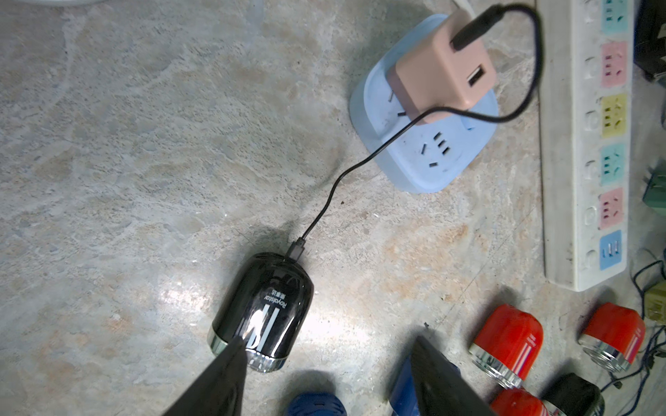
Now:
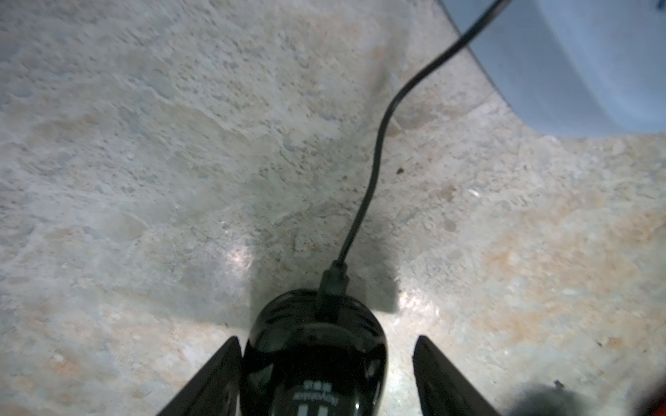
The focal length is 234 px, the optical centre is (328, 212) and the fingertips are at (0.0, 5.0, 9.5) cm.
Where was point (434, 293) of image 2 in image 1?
[360, 268]
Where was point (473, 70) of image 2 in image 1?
[372, 161]
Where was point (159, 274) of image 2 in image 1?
[205, 255]
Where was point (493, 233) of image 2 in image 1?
[386, 236]
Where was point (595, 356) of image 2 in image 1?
[441, 306]
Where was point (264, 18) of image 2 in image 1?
[283, 130]
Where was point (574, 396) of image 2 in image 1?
[435, 332]
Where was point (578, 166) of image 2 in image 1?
[419, 205]
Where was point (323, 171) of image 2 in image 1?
[305, 200]
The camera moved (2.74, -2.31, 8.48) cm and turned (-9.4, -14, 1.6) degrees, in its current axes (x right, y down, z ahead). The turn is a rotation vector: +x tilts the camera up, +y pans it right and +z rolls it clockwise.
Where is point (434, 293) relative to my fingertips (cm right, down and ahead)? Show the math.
In image 1: (360, 268)
Lens distortion: small
With the camera's turn undone = (360, 268) rotated by (9.4, 14, -1.6) degrees = (421, 229)
Disparity in y = 229 − 293 = -64 px
Pixels from centre = 229 − 212 = 17 px
Depth = (focal length × move down − pixels from centre × move ahead) / disparity = (234 × (-2.31) − 17 × 8.48) / (-64) = (-540.54 − 144.16) / (-64) = -684.7 / (-64) = 10.7 cm
Right of the camera ≈ 4.9 cm
Down from the camera ≈ 3.5 cm
Offset = (right, down, depth) − fingertips = (4.9, 3.5, 10.7) − (0.0, 5.0, 9.5) = (4.9, -1.5, 1.2) cm
Would the fingertips close on that exact spot? no
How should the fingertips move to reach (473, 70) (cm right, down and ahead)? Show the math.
In image 1: (372, 161)
Lens distortion: small
With the camera's turn undone = (372, 161) rotated by (9.4, 14, -1.6) degrees = (438, 110)
Disparity in y = 110 − 70 = 40 px
Pixels from centre = 110 − 212 = -102 px
Depth = (focal length × move down − pixels from centre × move ahead) / disparity = (234 × (-2.31) − (-102) × 8.48) / 40 = (-540.54 − (-864.96)) / 40 = 324.42 / 40 = 8.1 cm
Right of the camera ≈ 5.0 cm
Down from the camera ≈ -4.6 cm
Offset = (right, down, depth) − fingertips = (5.0, -4.6, 8.1) − (0.0, 5.0, 9.5) = (5.0, -9.6, -1.4) cm
Would the fingertips close on that exact spot? no
